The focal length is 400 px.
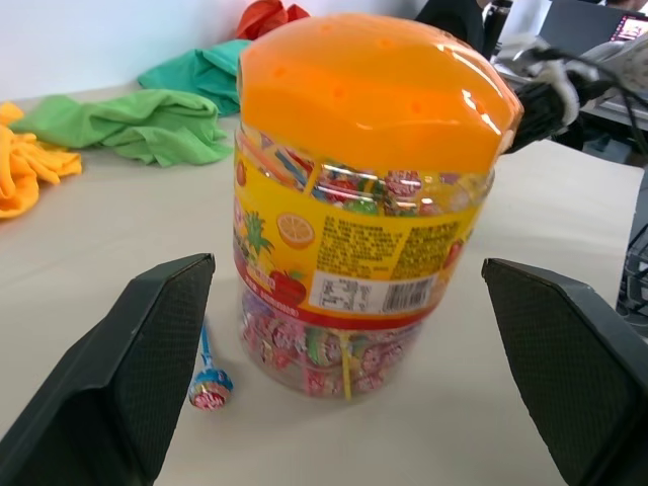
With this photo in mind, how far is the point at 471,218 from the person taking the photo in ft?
0.58

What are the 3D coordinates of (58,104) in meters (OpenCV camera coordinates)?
(-0.308, -0.162, 0.461)

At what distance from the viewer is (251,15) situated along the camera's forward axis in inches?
26.98

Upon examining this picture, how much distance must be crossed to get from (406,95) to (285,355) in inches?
6.26

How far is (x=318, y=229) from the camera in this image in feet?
0.55

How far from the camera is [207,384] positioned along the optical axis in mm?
241

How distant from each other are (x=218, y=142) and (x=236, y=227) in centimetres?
34.3

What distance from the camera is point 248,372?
26.5 centimetres

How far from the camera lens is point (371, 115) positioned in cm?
14.1

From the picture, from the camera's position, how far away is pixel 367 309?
0.19 m

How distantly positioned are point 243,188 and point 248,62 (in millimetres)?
54

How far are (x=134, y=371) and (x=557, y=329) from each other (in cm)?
7.3

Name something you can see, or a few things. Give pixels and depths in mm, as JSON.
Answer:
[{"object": "blue-stick lollipop", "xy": [209, 378], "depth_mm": 244}]

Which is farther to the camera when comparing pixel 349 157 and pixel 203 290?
pixel 349 157

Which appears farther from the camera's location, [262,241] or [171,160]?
[171,160]

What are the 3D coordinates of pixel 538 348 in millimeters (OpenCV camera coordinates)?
(43, 21, 79)

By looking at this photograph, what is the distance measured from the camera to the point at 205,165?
19.36 inches

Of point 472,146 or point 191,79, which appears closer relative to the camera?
point 472,146
